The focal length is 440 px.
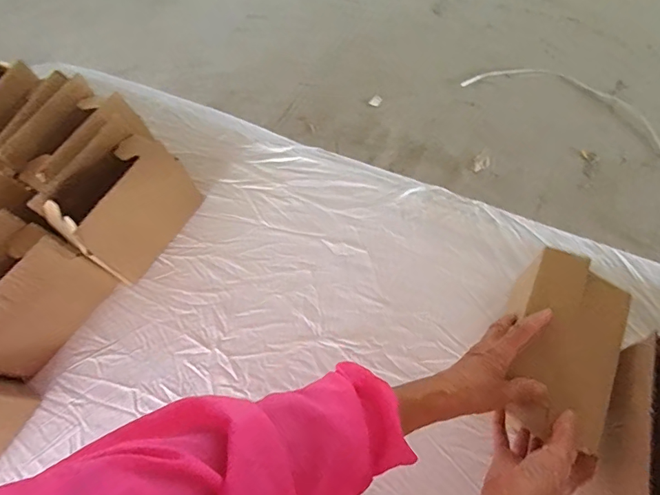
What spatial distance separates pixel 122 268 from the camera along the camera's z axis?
64.3cm

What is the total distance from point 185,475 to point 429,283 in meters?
0.447

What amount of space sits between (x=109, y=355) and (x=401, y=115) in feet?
4.379

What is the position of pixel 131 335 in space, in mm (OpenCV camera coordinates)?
(-291, 129, 638)

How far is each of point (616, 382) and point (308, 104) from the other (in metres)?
1.537

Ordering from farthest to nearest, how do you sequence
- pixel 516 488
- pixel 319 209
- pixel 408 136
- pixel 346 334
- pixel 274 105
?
pixel 274 105
pixel 408 136
pixel 319 209
pixel 346 334
pixel 516 488

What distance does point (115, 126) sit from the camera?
61.9 cm

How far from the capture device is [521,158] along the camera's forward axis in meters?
1.507

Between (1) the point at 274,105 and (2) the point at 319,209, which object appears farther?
(1) the point at 274,105

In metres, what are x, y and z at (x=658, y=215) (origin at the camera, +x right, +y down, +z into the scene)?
(0.993, -0.097, 1.319)

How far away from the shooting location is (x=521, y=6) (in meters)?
1.901

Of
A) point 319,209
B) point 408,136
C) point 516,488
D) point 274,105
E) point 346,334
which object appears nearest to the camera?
point 516,488

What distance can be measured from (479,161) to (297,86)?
31.48 inches

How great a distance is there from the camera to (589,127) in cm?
154.0

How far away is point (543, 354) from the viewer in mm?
452

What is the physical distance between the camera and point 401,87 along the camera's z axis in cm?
170.6

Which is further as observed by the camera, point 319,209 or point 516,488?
point 319,209

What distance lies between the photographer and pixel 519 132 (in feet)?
5.100

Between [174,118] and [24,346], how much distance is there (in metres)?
0.465

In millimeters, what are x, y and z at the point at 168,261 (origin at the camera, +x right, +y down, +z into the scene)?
(-256, 22, 691)

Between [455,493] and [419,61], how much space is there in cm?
163.4

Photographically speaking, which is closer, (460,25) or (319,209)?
(319,209)

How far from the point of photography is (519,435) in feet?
1.593
